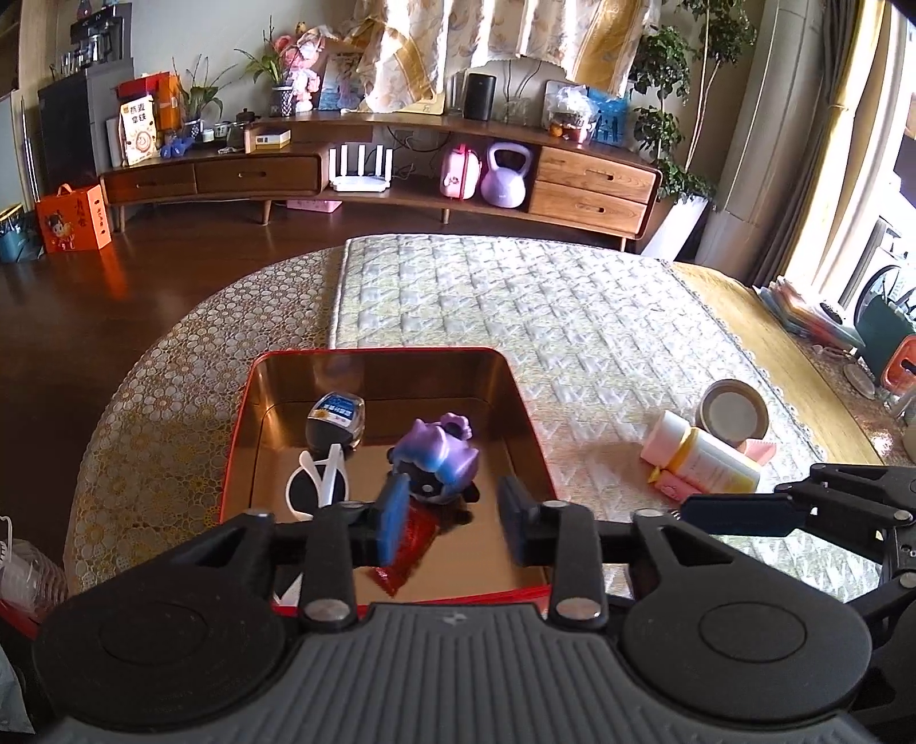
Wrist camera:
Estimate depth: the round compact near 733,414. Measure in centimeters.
Roughly 34.3 centimeters from the viewpoint.
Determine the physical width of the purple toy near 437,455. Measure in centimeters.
It measures about 5.4 centimeters.
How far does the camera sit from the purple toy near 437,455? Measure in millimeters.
Roughly 246 millimeters from the viewpoint.
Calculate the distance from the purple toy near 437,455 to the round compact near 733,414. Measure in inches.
approx 11.4 inches
